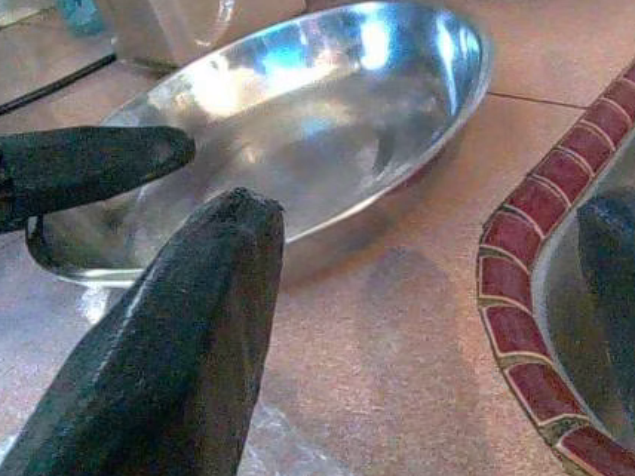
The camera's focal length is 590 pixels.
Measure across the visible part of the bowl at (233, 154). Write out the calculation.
Physical size ≈ 17.8 cm
Endpoints: (29, 246), (488, 42)
Apparent size = sqrt((488 - 29)^2 + (246 - 42)^2) = 502 px
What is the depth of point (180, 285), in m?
0.07
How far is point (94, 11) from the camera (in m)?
0.55
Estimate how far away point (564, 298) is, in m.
0.20
